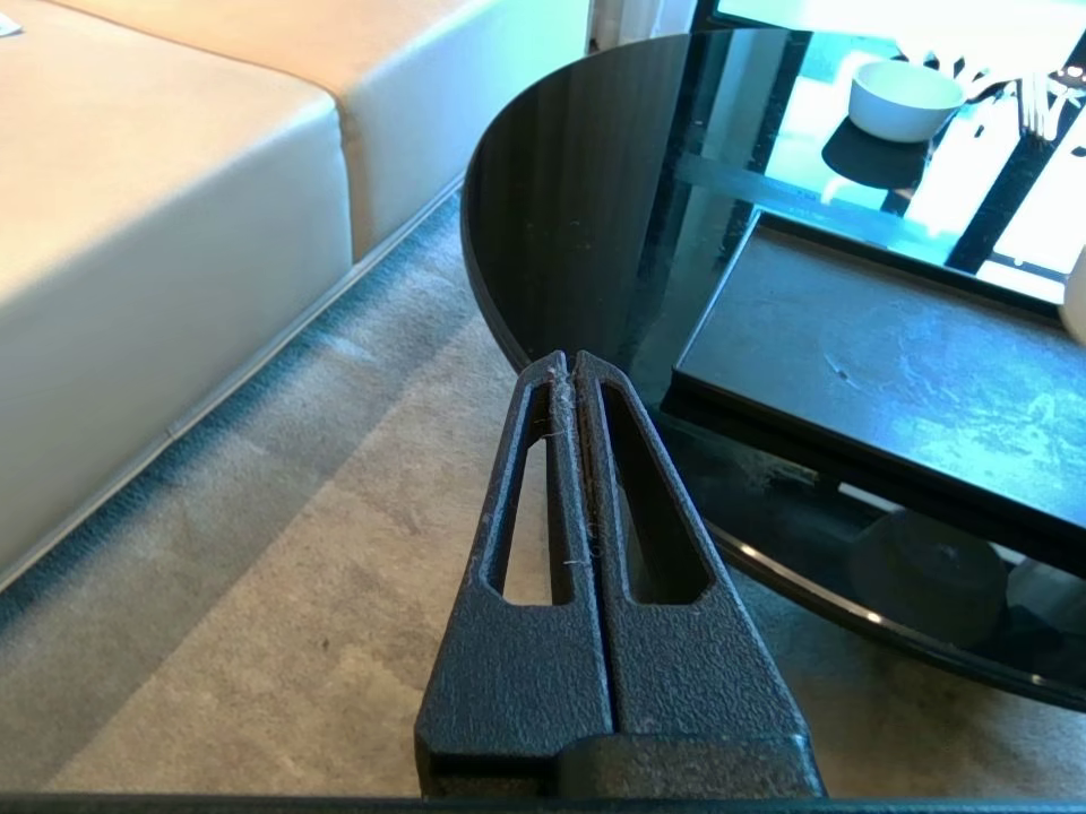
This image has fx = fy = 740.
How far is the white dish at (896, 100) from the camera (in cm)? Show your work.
Real size ≈ 10.7 cm
Edge pixels: (851, 92), (954, 112)
Size in pixels = √((954 - 851)² + (112 - 92)²) = 105 px
Depth = focal length × real size / size in pixels = 740 × 10.7 / 105 = 75.4 cm
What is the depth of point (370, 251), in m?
1.132
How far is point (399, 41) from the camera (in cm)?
100.5
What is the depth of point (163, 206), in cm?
71.3
